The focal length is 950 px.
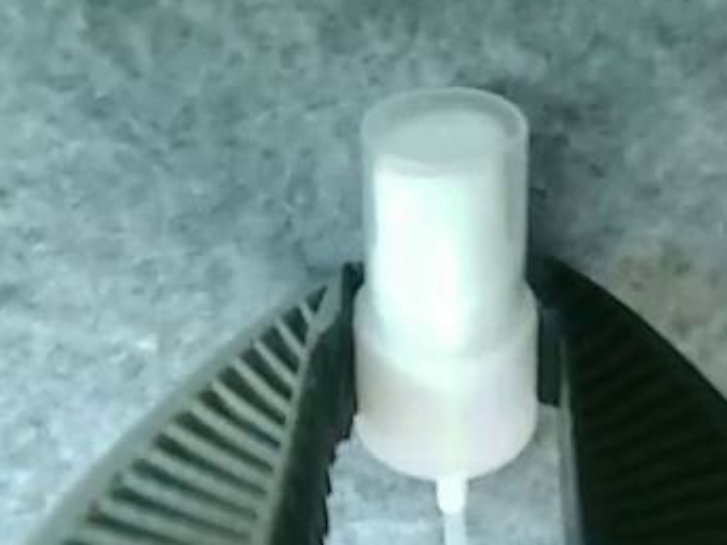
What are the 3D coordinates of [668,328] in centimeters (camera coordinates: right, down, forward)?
(4.5, 0.8, 13.7)

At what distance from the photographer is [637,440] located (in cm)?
9.7

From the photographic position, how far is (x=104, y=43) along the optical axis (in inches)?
4.28

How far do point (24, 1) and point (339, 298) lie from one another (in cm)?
5.0

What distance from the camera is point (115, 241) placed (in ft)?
0.40

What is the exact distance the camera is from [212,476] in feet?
0.33

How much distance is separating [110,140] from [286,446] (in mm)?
42

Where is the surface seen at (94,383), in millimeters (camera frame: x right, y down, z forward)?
(-36, 15, 135)

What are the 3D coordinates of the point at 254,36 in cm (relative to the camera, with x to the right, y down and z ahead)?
(-1.2, -2.7, 10.9)

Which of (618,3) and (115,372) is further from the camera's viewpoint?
(115,372)

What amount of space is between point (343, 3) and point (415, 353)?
42 mm

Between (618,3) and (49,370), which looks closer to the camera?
(618,3)

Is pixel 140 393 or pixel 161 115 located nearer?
pixel 161 115

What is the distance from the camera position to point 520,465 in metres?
0.15

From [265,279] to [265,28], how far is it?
0.03 m

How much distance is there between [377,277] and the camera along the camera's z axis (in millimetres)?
117

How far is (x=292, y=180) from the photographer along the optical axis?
0.12 metres

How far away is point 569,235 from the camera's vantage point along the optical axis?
0.417ft

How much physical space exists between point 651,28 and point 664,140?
16 millimetres

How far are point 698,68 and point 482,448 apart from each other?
0.182 feet

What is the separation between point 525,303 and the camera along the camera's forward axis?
11.8cm
